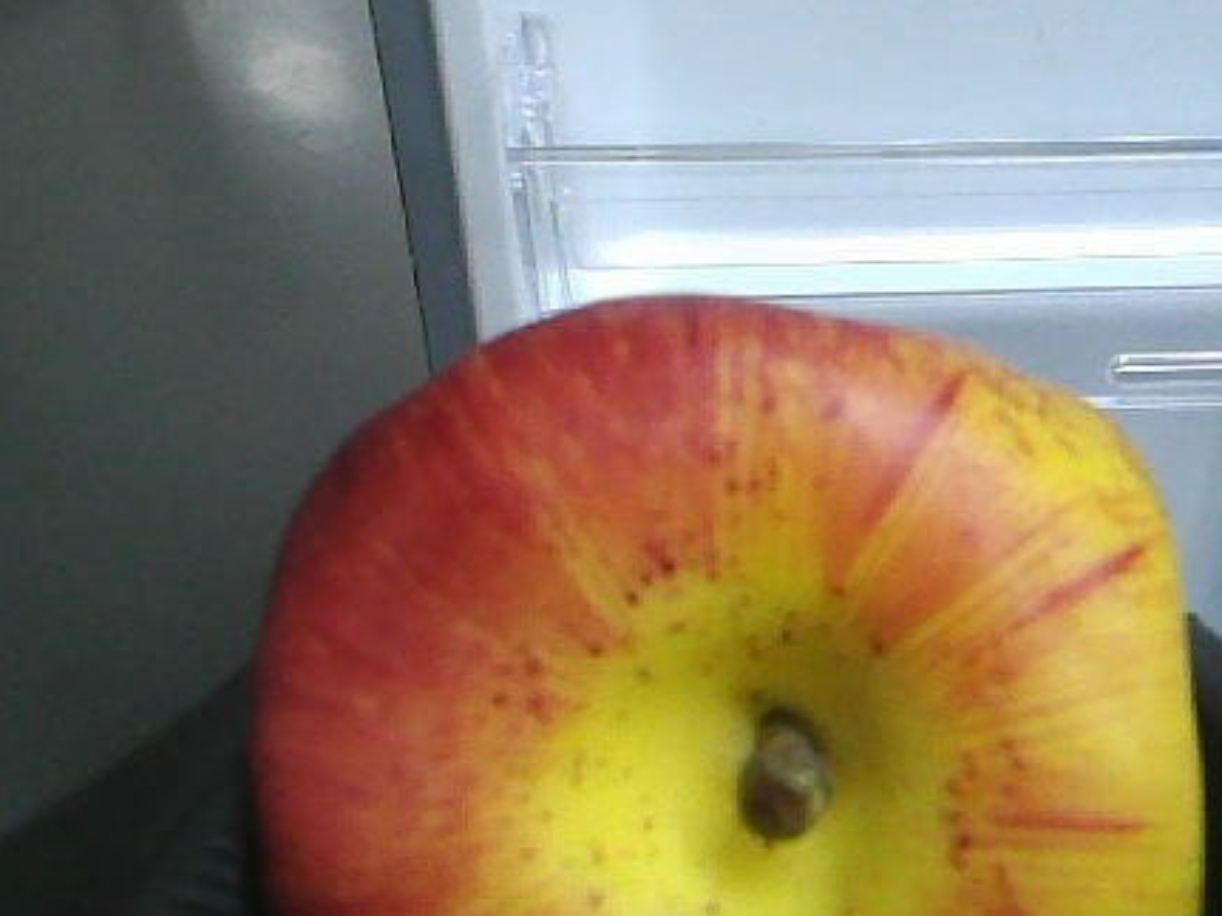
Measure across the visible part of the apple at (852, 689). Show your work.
True size ≈ 6.0 cm
Edge pixels: (259, 689), (1189, 689)
Size in the image = 1189 − 259 = 930 px
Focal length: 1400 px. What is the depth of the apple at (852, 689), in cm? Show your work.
Distance from the camera = focal length × true size ÷ size in the image = 1400 × 6.0 ÷ 930 = 9.0 cm
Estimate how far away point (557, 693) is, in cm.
8.7
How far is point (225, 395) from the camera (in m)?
2.128
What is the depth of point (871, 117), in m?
0.429
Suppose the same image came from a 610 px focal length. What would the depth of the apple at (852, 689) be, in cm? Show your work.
Distance from the camera = focal length × true size ÷ size in the image = 610 × 6.0 ÷ 930 = 3.9 cm
